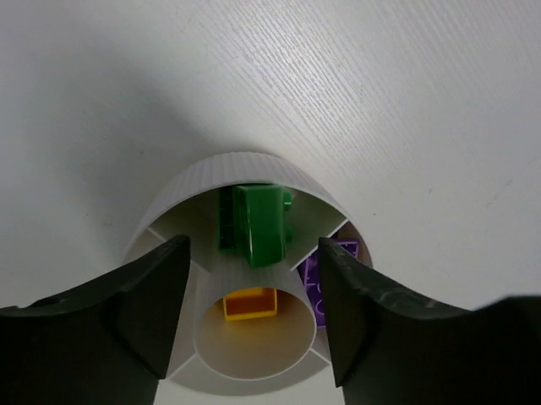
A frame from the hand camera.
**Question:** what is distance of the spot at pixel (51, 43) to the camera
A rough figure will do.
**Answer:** 21cm

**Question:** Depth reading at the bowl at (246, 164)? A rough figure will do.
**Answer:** 18cm

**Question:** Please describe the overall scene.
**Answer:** A round white container with dividers stands on a pale surface, viewed from above. Green, orange and purple items lie in separate compartments. Two dark gripper fingers extend into the view from the lower left and lower right.

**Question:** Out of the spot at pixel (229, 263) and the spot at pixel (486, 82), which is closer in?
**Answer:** the spot at pixel (229, 263)

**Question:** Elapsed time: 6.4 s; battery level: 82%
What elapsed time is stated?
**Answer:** 6.4 s

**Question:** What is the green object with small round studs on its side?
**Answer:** It is a green toy building brick.

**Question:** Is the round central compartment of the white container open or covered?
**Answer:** Open

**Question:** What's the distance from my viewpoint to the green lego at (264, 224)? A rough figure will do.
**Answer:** 15cm

